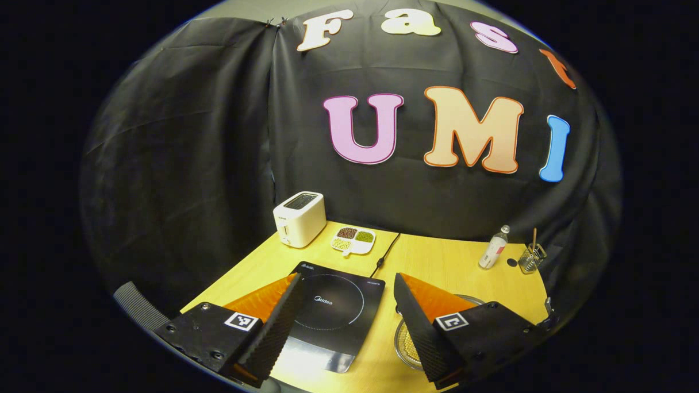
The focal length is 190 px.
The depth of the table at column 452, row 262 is 54.5 centimetres.
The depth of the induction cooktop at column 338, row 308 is 36.6 centimetres.
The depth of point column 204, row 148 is 53.7 centimetres.
